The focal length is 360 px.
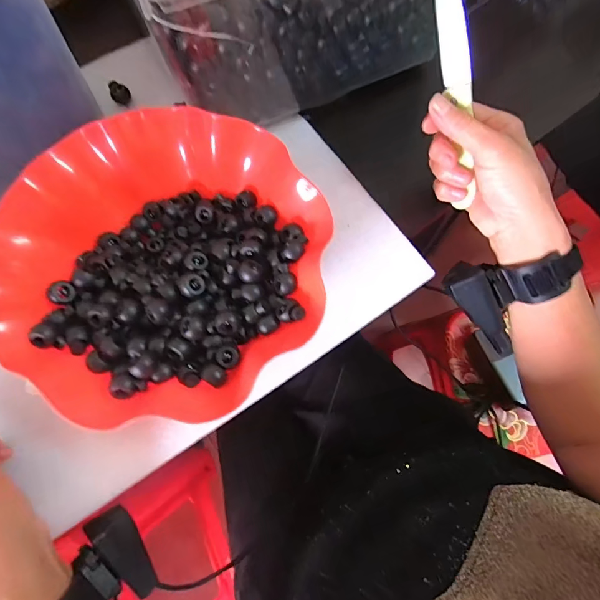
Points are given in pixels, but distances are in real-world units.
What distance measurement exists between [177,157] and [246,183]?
0.057 meters

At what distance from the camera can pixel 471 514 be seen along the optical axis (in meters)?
0.239

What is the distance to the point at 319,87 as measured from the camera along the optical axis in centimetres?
33.9

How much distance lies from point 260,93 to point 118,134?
117 millimetres

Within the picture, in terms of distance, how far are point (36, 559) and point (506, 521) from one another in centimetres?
30.5

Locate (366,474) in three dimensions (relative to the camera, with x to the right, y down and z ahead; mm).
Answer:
(63, 161, 324)

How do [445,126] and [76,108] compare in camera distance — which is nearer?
[445,126]

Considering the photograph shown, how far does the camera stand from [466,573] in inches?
8.32

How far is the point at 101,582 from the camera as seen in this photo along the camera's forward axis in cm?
26.9

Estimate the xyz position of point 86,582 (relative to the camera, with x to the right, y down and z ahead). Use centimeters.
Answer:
(-15.0, 20.1, 26.1)

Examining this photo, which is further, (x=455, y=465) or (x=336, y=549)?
(x=455, y=465)

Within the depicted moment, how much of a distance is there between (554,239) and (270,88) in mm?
259

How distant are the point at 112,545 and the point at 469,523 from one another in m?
0.262

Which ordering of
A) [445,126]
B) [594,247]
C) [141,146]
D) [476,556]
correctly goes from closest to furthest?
[476,556] < [445,126] < [141,146] < [594,247]

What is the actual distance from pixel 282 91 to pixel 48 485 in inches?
14.52

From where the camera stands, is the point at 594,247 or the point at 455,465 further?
the point at 594,247

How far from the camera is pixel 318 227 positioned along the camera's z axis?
0.268 metres

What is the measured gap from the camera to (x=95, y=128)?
0.286 meters

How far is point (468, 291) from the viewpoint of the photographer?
30.0 centimetres

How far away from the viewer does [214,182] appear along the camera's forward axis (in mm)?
317

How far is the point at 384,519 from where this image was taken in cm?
27.2

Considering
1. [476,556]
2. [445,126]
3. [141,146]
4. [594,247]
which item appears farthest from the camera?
[594,247]

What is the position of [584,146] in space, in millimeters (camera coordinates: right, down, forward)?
(501, -267, 614)
